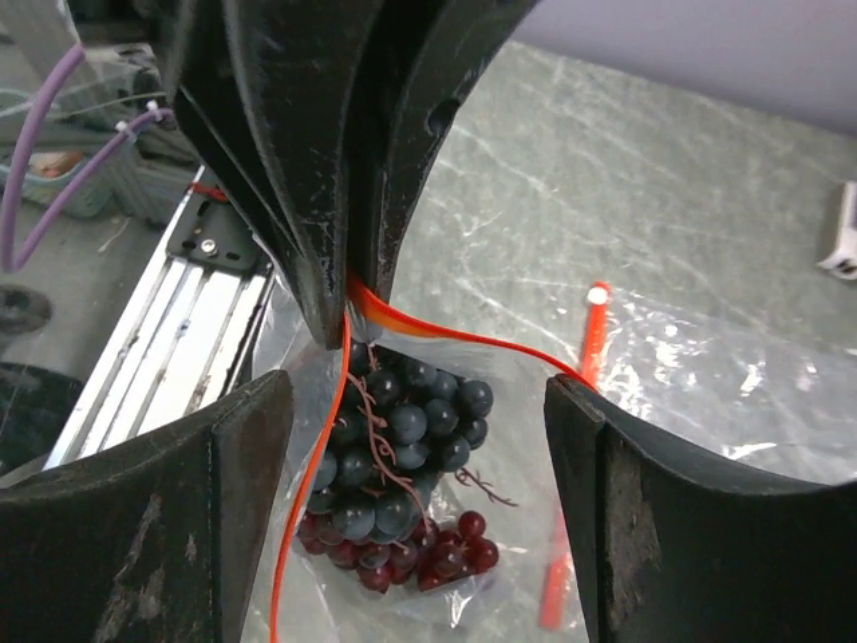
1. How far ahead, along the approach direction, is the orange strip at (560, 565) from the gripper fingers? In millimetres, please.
16 millimetres.
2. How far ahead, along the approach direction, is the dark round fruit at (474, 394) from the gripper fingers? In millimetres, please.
55 millimetres.
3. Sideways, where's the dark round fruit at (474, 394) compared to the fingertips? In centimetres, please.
Right by 2 centimetres.
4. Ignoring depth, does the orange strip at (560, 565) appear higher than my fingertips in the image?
No.
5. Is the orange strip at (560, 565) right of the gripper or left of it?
Right.
